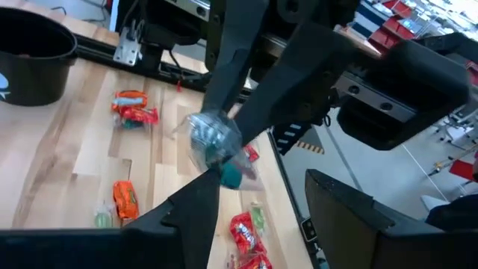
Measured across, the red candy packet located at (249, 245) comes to 0.044 meters.
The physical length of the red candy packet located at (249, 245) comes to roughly 0.073 meters.
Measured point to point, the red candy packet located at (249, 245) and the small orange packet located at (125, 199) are 0.229 meters apart.
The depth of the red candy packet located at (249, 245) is 0.435 meters.
